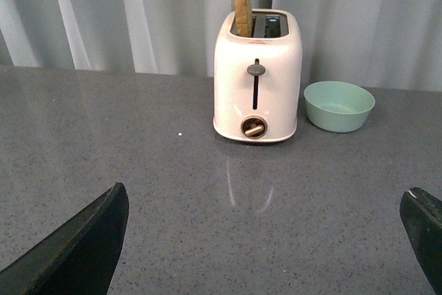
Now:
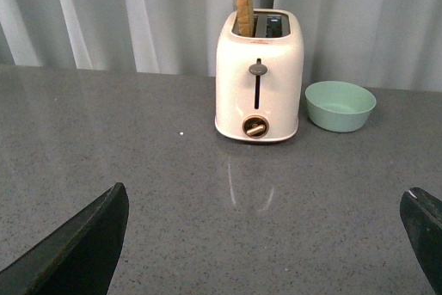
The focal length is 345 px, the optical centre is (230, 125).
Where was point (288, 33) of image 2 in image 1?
[286, 33]
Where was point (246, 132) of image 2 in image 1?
[244, 132]
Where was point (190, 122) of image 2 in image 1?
[188, 123]
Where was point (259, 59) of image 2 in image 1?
[257, 60]
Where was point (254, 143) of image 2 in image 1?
[253, 143]
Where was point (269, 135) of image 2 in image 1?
[268, 135]
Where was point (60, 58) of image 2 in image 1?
[59, 58]
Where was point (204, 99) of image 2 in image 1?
[202, 99]
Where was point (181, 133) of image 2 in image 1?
[180, 134]
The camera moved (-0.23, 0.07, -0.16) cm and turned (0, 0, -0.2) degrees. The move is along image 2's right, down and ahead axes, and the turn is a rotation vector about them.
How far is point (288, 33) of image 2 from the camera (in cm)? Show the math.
Match in image 1: (286, 33)
Lens distortion: small
With the camera's turn undone = (286, 33) rotated by (0, 0, 0.2) degrees = (286, 33)
Shift in x = 286 - 288 = -2 px, too small to triangulate
Estimated depth ~ 52.1 cm
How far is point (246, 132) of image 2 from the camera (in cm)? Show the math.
Match in image 1: (244, 132)
Lens distortion: small
With the camera's turn undone = (244, 132) rotated by (0, 0, 0.2) degrees = (244, 132)
Shift in x = 244 - 246 = -2 px, too small to triangulate
Estimated depth ~ 51.2 cm
